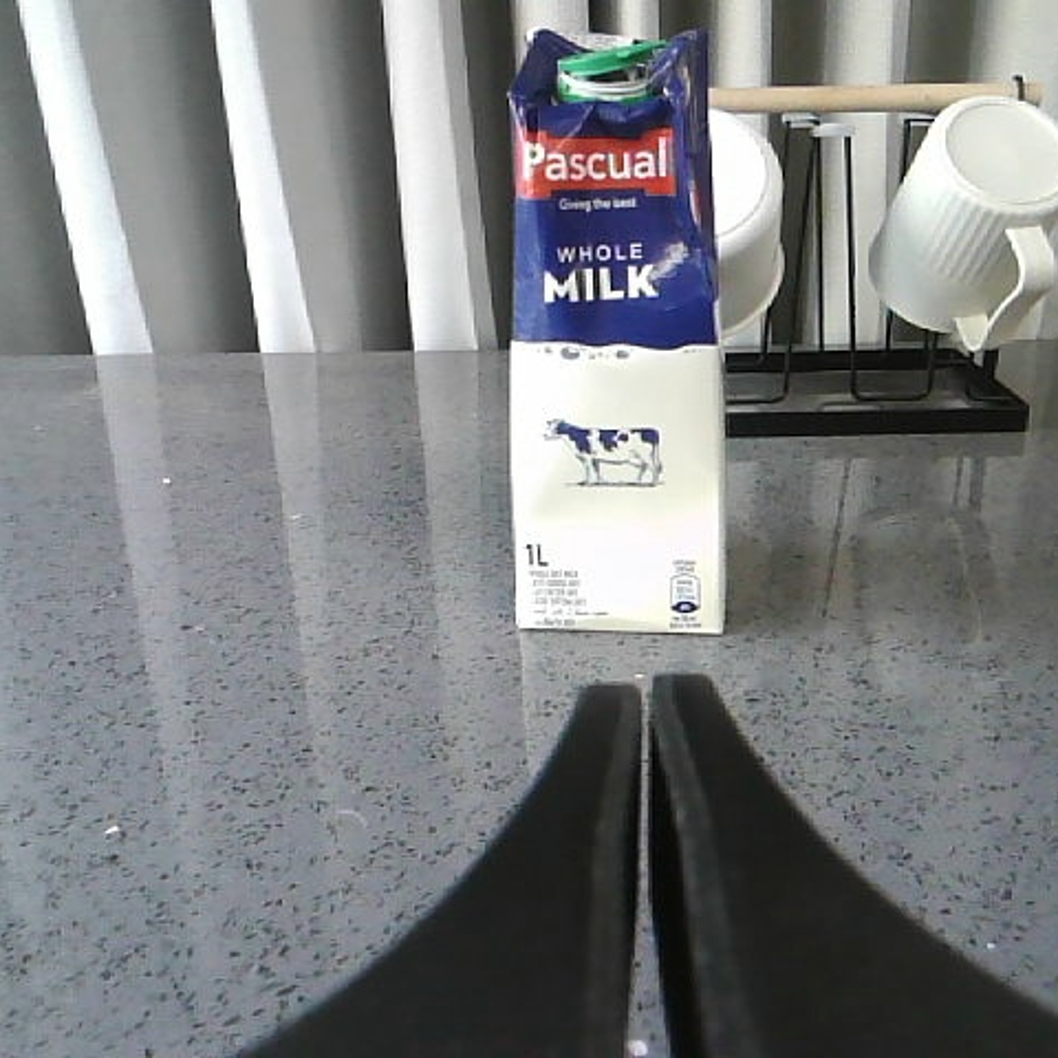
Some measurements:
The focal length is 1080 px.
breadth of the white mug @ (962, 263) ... 8.5 centimetres.
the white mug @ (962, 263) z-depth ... 53.9 centimetres.
